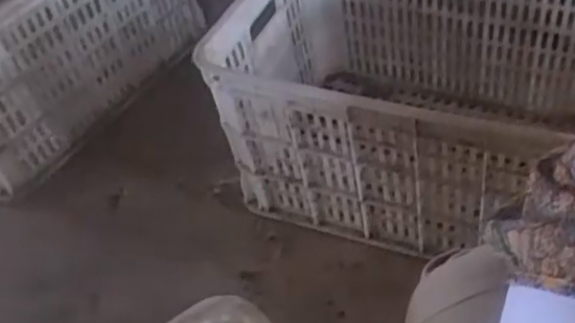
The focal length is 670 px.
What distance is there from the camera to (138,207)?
1102 millimetres

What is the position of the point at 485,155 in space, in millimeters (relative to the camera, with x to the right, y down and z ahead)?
(219, -7, 721)

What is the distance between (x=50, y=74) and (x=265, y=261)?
1.571 feet

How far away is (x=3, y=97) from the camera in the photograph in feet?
3.54

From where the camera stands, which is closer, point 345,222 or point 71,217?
point 345,222

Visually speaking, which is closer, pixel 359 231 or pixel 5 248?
pixel 359 231

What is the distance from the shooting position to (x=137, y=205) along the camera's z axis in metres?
1.10

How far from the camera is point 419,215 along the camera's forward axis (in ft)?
2.91

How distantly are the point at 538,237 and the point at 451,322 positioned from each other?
0.10 meters

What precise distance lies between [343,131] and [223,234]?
0.994ft

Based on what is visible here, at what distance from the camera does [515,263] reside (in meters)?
0.32

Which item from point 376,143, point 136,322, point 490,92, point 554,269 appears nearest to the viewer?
point 554,269

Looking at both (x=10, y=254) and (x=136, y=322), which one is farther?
(x=10, y=254)

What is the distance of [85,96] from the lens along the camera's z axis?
47.87 inches

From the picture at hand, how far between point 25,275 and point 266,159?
41.8 cm

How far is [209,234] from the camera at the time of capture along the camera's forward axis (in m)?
1.03

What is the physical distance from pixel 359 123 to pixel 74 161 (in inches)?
20.73

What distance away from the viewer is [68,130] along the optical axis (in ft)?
3.95

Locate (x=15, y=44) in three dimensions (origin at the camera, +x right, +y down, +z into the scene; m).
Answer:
(-0.398, -0.173, 1.058)

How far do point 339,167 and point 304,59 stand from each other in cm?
30.2

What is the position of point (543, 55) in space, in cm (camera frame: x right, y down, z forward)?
(39.7, -16.5, 100.3)

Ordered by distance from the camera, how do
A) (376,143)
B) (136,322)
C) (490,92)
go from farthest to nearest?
(490,92) > (136,322) > (376,143)

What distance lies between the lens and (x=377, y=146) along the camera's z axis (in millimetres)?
799
